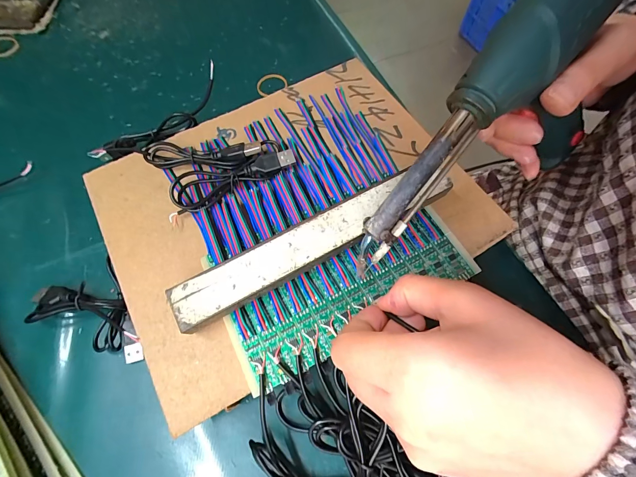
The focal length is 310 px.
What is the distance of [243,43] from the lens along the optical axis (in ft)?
1.18

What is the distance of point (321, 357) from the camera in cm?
18.6

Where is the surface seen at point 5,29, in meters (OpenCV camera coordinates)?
(-0.361, -0.242, 0.355)

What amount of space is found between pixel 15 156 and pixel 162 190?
18.9 cm

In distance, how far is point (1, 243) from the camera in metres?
0.26

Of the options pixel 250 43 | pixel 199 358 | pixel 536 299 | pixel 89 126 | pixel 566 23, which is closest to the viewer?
pixel 566 23

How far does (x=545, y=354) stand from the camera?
0.12m

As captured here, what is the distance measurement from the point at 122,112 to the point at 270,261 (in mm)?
255

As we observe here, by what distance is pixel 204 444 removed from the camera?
0.20 meters

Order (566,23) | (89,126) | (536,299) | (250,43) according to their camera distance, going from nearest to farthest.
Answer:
(566,23), (536,299), (89,126), (250,43)

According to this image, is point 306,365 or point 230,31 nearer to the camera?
point 306,365

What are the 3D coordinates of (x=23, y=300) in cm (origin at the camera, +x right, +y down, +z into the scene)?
(-23.1, 4.9, 24.0)

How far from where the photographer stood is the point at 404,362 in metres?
0.12

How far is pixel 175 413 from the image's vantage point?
177mm

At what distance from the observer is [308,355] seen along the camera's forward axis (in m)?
0.19

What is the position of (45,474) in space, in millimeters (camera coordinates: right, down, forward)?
(-168, 145, 189)

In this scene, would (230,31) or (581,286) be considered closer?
(581,286)

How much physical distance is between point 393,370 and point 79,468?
8.47 inches

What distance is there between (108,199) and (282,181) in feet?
0.44

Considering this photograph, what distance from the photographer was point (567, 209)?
0.25 meters

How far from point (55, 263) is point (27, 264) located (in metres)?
0.02

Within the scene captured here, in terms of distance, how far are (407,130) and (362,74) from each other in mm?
75

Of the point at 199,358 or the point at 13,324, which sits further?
the point at 13,324
